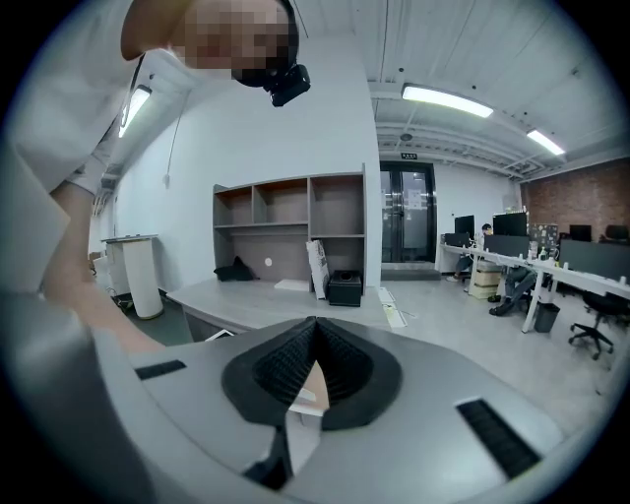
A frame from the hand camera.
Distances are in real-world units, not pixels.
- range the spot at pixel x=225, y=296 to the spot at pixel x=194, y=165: 1.2 m
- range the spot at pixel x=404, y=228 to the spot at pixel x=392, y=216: 0.4 m
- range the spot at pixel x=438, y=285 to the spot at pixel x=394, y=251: 1.2 m
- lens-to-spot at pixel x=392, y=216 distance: 3.2 m
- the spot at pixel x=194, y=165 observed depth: 1.0 m
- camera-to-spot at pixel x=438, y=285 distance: 2.4 m
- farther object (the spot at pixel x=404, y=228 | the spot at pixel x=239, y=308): The spot at pixel x=404, y=228
